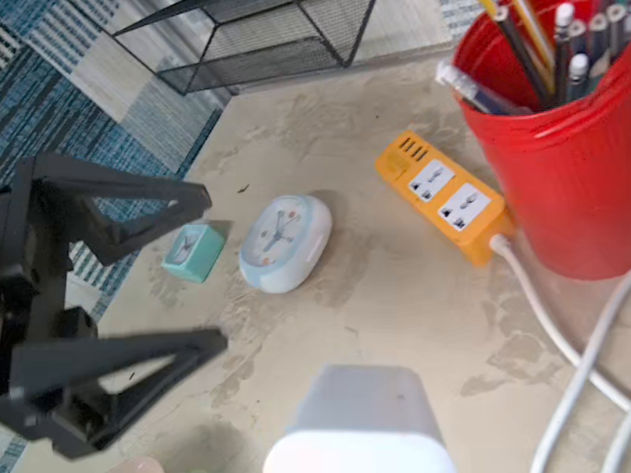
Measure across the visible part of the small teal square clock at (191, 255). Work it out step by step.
True size ≈ 6.7 cm
Opposite edges: (180, 276), (208, 225)
Apparent size = √((208 − 180)² + (276 − 225)²) = 58 px
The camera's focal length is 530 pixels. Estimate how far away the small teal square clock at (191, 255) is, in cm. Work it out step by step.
Distance = focal length × true size / apparent size = 530 × 6.7 / 58 = 61.2 cm
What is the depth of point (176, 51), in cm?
83.0
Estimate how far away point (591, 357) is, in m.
0.337
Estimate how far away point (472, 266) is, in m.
0.437
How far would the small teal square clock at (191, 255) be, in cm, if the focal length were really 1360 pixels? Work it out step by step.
Distance = focal length × true size / apparent size = 1360 × 6.7 / 58 = 157.1 cm
